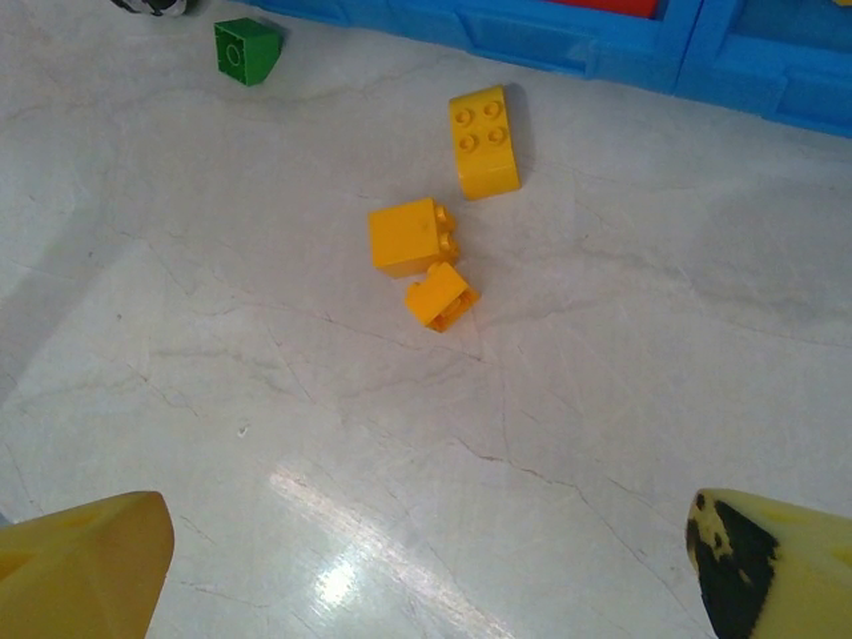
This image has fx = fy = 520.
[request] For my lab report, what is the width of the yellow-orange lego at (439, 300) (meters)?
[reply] about 0.031 m
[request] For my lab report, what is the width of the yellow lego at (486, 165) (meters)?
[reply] about 0.030 m
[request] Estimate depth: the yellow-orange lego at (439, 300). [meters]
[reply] about 0.270 m
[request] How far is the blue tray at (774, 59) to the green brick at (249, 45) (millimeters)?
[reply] about 296 mm
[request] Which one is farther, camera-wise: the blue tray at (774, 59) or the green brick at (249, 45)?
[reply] the green brick
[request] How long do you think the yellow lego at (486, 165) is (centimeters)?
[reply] about 5.8 cm
